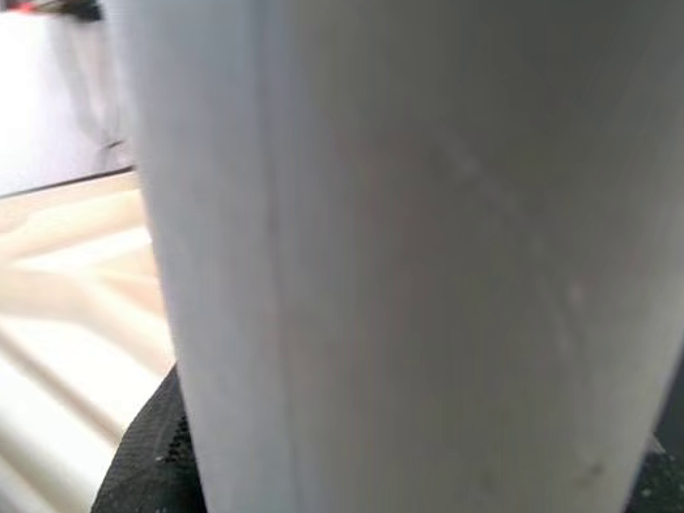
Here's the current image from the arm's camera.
**Where along the depth axis is the point at [217, 361], counting from the camera?
[A] 2.9 cm
[B] 6.2 cm
[C] 13.3 cm**
B

**Estimate how far from the lens the point at [245, 384] is.
[A] 10.5 cm
[B] 6.0 cm**
B

**Could you estimate how far the point at [73, 185] is from the camera?
[A] 51.8 cm
[B] 102.7 cm
[C] 203.3 cm
[D] 26.2 cm**
A

**Estimate how far the point at [217, 361] lies from the point at [305, 258] in the physical scene.**
1.9 cm.

**For this image, determine the depth of the point at [314, 448].
[A] 2.1 cm
[B] 3.5 cm
[C] 10.3 cm
[D] 6.0 cm**
D

**How far are the point at [314, 448] and the point at [245, 384] from each other?**
1.1 cm.

